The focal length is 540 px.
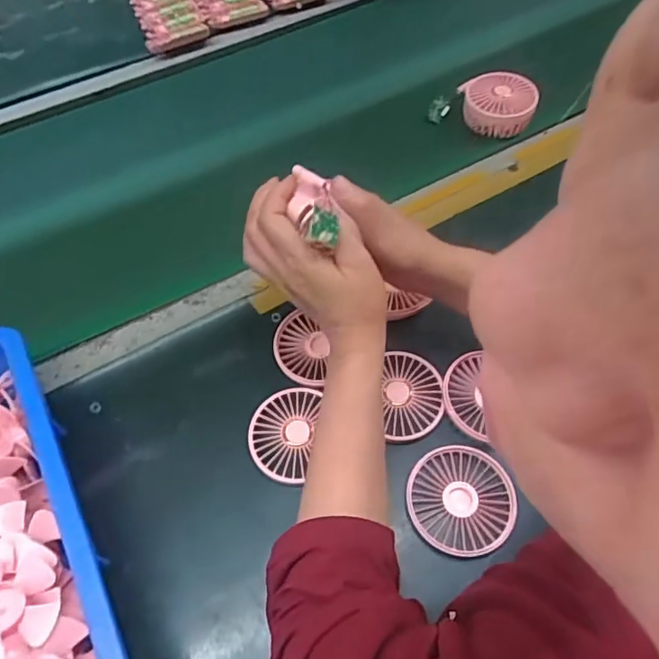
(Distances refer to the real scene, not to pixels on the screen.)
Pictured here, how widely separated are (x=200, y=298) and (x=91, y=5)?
0.69 metres

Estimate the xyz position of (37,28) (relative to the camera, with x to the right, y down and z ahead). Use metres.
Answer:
(-0.483, -0.498, 0.893)

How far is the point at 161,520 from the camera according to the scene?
0.47 m

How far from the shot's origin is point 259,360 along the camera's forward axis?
0.54 metres

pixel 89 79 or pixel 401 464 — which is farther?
pixel 89 79

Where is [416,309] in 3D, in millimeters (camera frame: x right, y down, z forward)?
(85, -19, 530)

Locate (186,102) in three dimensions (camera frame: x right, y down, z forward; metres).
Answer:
(-0.207, -0.327, 0.781)

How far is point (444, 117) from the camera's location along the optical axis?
2.280ft

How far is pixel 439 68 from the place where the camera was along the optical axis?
0.78 metres

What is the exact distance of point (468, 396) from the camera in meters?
0.50

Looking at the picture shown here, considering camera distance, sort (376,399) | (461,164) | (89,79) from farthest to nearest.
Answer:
1. (89,79)
2. (461,164)
3. (376,399)

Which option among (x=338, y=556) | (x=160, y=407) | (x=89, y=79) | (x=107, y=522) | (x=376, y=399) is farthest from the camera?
(x=89, y=79)

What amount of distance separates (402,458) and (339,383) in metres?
0.17

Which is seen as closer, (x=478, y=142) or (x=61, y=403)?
(x=61, y=403)

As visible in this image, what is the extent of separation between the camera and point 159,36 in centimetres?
81.2

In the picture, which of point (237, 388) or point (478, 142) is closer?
point (237, 388)

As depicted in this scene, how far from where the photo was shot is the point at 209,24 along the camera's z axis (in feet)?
2.73

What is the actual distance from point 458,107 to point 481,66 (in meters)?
0.13

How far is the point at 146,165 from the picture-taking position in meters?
0.73

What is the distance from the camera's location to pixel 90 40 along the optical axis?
84.6 centimetres

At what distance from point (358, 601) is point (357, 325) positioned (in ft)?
0.59

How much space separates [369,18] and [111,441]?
72.5 centimetres

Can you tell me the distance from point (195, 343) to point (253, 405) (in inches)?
3.43
